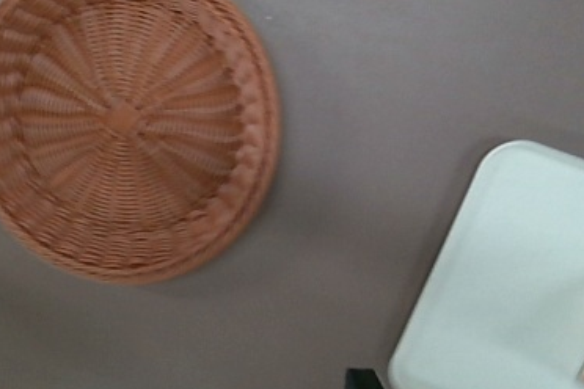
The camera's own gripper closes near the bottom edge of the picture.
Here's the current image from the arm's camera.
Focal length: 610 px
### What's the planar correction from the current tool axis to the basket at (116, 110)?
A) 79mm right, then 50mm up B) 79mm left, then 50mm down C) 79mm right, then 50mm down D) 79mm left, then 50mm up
D) 79mm left, then 50mm up

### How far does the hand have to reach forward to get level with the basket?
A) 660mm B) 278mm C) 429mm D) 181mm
C) 429mm

